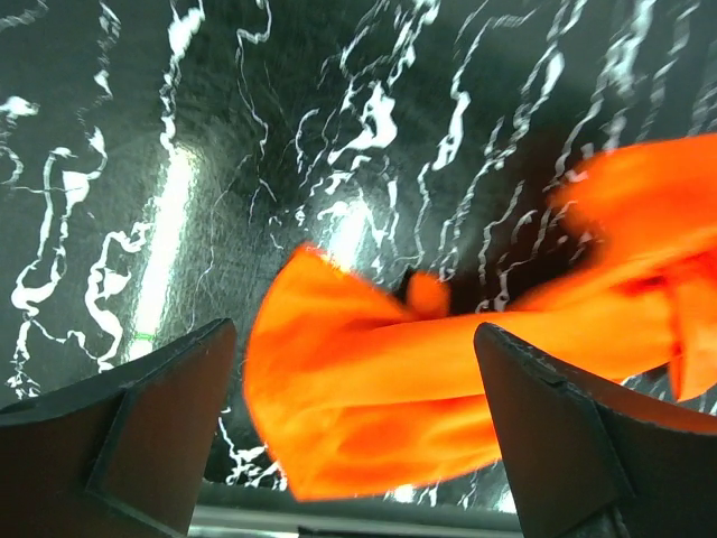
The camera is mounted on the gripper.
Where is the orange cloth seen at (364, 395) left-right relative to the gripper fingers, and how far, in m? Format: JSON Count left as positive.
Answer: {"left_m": -0.005}
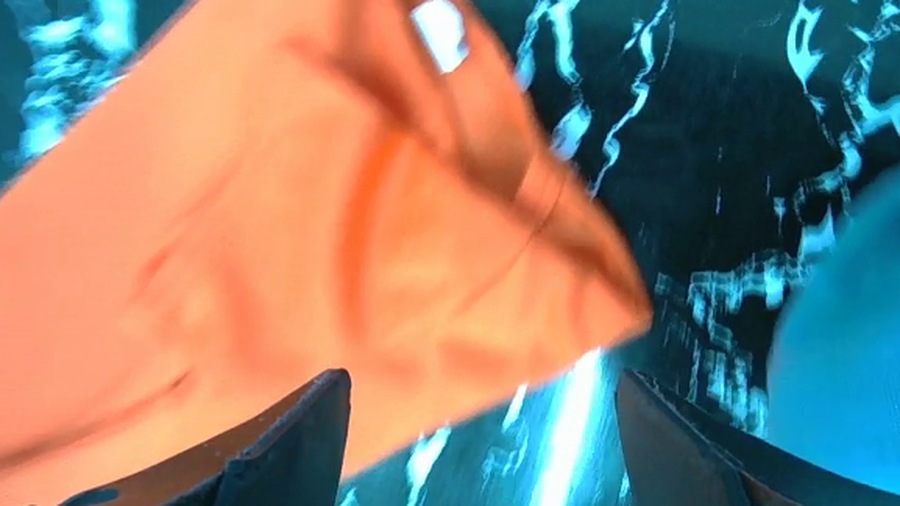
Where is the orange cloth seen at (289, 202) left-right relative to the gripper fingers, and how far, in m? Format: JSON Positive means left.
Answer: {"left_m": 0.084}
